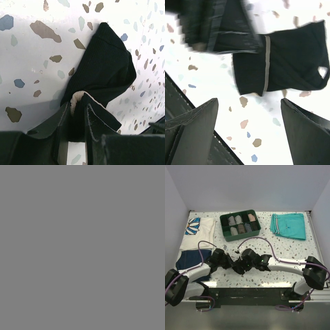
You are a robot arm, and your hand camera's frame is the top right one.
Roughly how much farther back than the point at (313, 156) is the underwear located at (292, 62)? around 11.9 cm
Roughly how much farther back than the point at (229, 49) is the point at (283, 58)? around 3.8 cm
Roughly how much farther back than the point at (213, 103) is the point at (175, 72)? around 12.1 cm
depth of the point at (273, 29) around 20.5 cm
